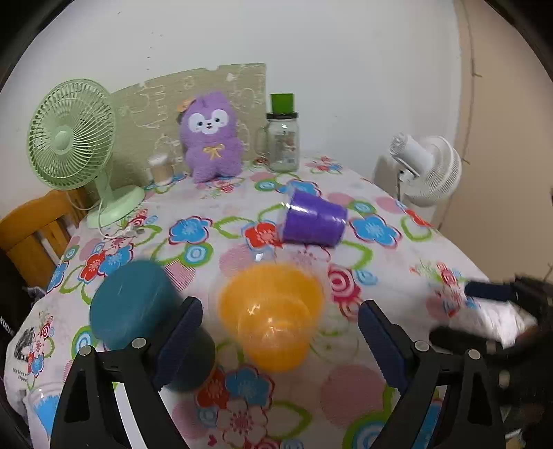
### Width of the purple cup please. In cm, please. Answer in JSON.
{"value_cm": 7.3}

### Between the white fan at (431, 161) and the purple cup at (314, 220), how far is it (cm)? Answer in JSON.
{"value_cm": 61.7}

